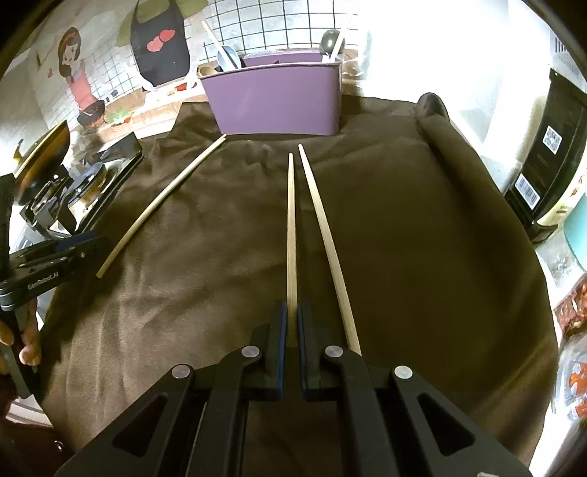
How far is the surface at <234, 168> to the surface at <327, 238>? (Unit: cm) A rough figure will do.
~14cm
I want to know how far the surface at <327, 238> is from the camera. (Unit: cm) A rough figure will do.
~17cm
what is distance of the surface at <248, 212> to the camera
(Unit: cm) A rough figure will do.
~20cm
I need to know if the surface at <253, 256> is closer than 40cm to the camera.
yes
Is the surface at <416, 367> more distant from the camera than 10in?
no
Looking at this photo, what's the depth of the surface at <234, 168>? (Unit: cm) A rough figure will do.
~24cm
